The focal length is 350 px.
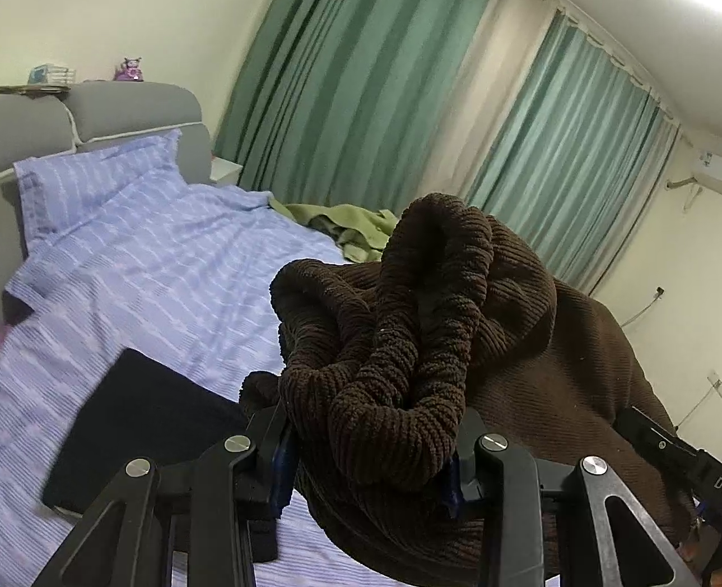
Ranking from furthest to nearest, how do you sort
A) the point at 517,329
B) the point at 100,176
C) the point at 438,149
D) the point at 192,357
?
the point at 438,149 → the point at 100,176 → the point at 192,357 → the point at 517,329

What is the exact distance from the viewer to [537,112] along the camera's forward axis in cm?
184.9

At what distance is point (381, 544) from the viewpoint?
82 millimetres

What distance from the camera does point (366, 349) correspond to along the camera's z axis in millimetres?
99

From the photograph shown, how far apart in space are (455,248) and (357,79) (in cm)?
216.6

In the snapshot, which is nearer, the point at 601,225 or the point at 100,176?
the point at 100,176

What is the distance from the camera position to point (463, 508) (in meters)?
0.064

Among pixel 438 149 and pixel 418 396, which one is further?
pixel 438 149

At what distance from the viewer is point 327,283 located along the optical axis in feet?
0.383

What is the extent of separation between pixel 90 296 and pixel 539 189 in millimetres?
2475

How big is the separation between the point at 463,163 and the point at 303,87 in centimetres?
112.0

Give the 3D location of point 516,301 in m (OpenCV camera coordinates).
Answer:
(0.049, 0.003, 0.103)

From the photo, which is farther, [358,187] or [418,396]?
[358,187]

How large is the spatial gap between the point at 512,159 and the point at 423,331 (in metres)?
2.362

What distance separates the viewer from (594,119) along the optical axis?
5.950 ft

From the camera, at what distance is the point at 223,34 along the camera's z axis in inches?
55.51

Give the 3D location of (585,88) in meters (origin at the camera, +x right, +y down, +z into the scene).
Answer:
(1.549, -1.423, 1.714)

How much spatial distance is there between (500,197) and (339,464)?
2.387 m

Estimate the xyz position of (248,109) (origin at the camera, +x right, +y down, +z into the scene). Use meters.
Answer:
(-0.709, -1.155, 1.877)

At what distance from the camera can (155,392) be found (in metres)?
0.414

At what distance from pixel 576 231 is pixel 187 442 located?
2.718 metres

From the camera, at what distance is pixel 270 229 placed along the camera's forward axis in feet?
4.083

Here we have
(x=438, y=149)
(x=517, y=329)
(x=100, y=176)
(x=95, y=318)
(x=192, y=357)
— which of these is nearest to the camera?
(x=517, y=329)
